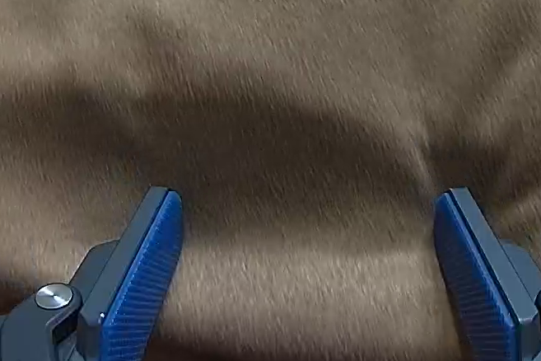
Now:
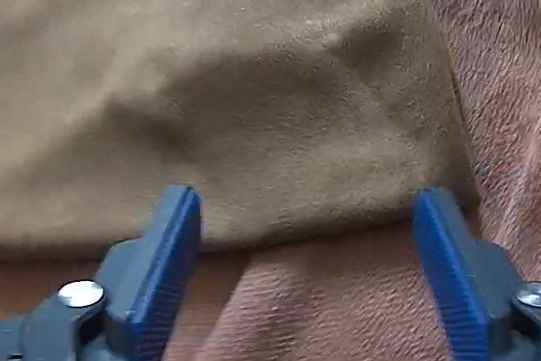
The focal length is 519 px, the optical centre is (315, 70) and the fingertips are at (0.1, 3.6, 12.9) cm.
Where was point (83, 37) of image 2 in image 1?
out of view
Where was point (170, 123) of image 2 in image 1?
[157, 153]
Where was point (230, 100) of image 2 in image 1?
[263, 157]
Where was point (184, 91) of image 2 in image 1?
[189, 113]
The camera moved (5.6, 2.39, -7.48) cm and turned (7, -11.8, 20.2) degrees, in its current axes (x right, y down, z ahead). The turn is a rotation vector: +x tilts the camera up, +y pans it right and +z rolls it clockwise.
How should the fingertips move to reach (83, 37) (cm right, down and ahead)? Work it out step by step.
Same point in image 1: out of view, so can't triangulate
Depth by eye ≈ 31.0 cm
Right of the camera ≈ -14.9 cm
Down from the camera ≈ -2.1 cm
From the fingertips = (right, down, depth) - fingertips = (-14.9, -2.1, 31.0) - (0.1, 3.6, 12.9) = (-15.0, -5.7, 18.1) cm
Between the fingers? no
